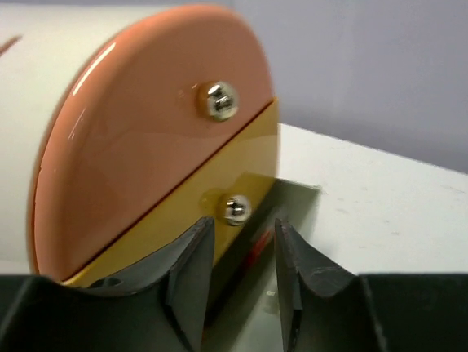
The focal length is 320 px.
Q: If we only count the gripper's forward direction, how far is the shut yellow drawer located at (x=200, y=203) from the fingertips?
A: 3.4 centimeters from the fingertips.
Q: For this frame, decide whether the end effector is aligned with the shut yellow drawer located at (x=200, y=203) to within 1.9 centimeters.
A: no
